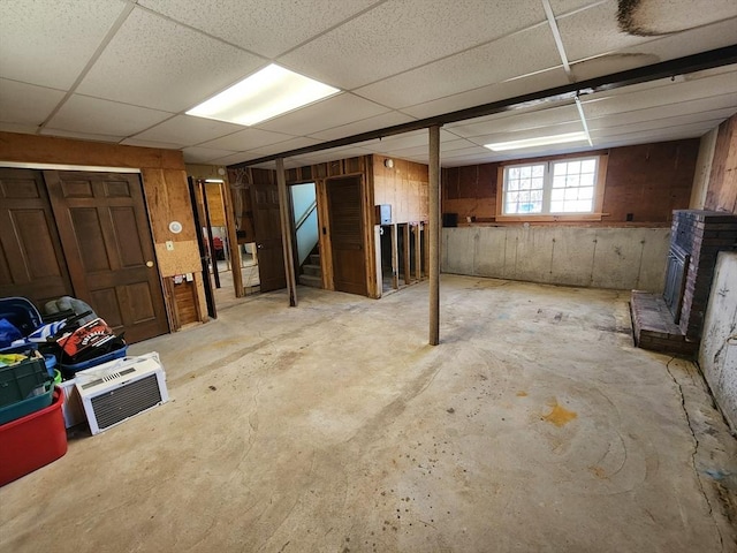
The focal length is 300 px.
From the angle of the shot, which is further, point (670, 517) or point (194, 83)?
point (194, 83)

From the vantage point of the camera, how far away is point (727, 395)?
2.24 meters

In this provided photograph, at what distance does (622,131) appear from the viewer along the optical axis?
4148mm

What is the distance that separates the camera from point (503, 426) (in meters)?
2.23

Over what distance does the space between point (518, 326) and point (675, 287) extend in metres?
1.82

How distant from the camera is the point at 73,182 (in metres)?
3.42

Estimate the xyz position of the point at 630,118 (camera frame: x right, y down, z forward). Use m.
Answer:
(2.98, -1.80, 3.44)

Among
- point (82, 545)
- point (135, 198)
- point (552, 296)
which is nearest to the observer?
point (82, 545)

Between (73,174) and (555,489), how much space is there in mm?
5269

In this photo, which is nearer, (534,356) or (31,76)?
(31,76)

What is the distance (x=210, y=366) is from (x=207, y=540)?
2.02 metres

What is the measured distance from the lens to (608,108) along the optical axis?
121 inches

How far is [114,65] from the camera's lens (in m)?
1.79

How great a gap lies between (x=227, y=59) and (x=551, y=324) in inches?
175

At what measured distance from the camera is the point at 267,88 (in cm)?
232

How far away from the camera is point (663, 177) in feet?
16.7

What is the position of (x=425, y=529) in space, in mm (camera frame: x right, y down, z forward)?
(291, 1289, 1543)

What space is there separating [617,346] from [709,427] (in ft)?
4.40

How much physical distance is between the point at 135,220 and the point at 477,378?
451 centimetres

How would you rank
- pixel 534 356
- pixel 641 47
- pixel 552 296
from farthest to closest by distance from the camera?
1. pixel 552 296
2. pixel 534 356
3. pixel 641 47

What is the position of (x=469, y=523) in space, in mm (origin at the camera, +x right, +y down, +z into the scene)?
(519, 1273, 1560)

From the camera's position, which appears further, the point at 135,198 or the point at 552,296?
the point at 552,296

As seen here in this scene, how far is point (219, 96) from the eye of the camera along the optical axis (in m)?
2.37
